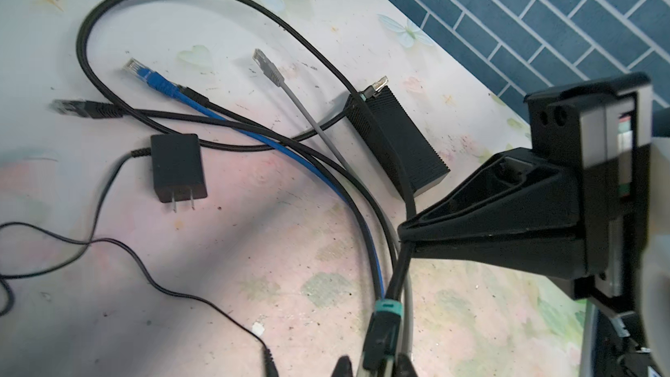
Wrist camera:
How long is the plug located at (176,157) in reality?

0.055 m

